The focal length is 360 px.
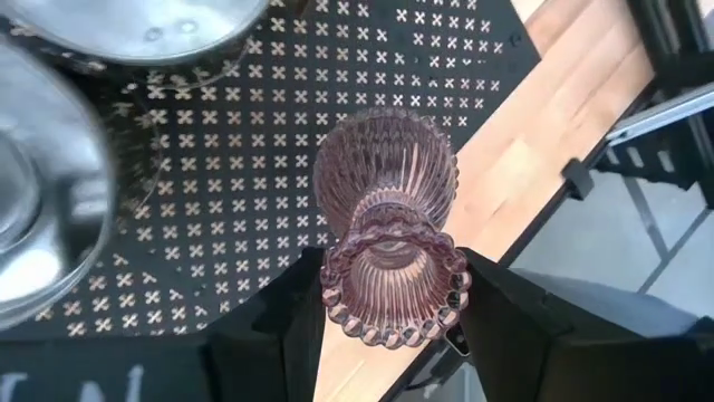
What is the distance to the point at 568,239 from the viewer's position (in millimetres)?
494

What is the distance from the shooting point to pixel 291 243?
20.6 cm

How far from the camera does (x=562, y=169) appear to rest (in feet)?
1.501

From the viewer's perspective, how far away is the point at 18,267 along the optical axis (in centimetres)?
9.4

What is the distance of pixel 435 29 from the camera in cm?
20.8

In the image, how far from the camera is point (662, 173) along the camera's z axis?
21.24 inches

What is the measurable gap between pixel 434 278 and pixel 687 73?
1.838 ft

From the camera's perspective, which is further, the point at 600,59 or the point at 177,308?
the point at 600,59

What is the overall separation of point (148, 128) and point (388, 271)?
134 mm

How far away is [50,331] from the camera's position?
172 mm

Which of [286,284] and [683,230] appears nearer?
[286,284]

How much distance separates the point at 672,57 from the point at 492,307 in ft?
1.875

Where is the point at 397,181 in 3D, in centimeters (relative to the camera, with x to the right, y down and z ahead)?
(1.4, -0.8, 13.2)

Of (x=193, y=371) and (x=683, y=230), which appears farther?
(x=683, y=230)

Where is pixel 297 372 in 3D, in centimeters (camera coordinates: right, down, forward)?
(-1.2, 3.2, 7.0)

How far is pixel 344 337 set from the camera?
398 mm

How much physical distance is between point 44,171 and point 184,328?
129mm

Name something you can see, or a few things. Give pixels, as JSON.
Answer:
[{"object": "pink ribbed glass candle holder", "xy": [385, 191]}]
